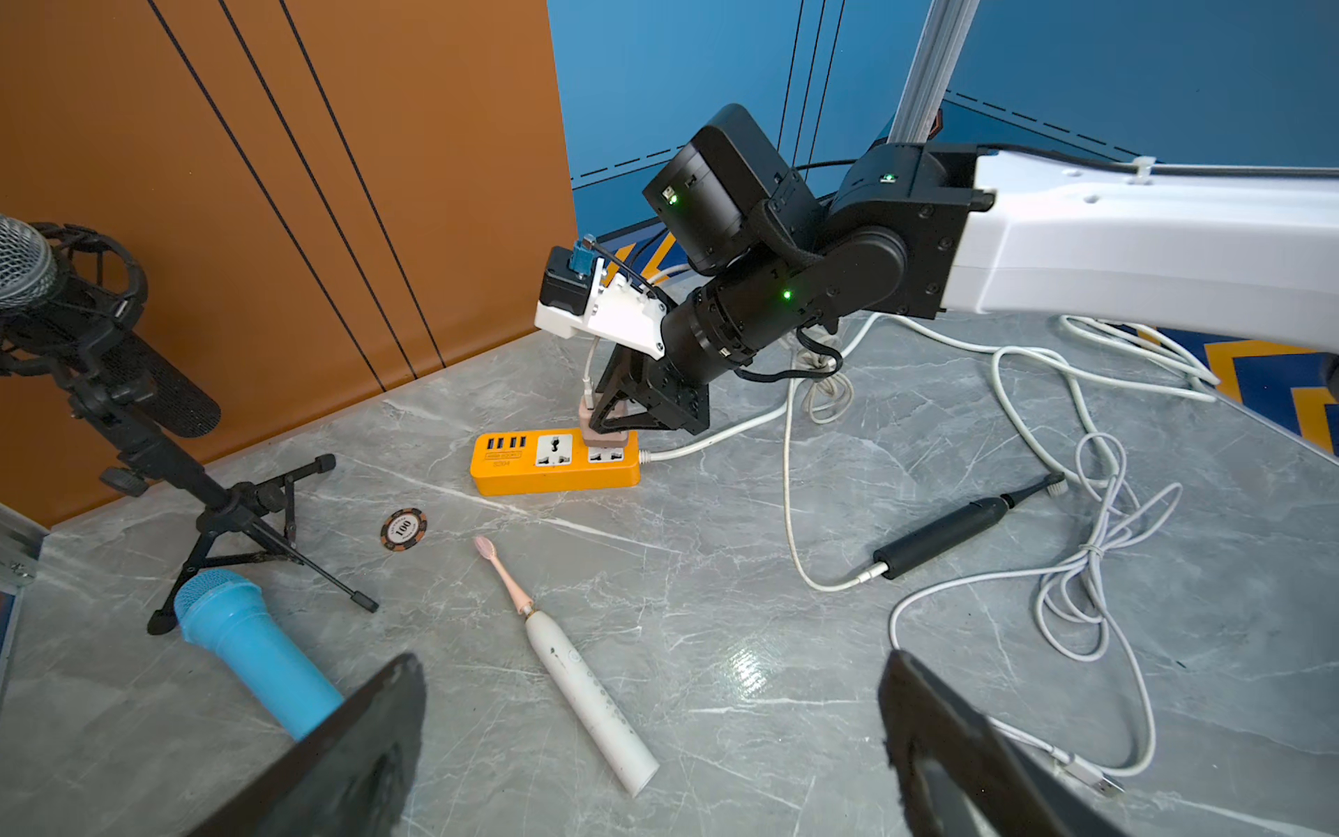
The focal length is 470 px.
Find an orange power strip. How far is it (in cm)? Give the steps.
Location: (523, 460)
Edges: (471, 466), (639, 454)
Apparent span = √((639 - 471)² + (466 - 454)²) = 168 px
Actual span ≈ 15.7 cm
Depth = focal length × actual span / apparent span = 470 × 15.7 / 168 = 43.9 cm
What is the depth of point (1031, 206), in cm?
20.7
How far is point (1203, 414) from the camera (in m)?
0.51
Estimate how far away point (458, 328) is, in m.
0.57
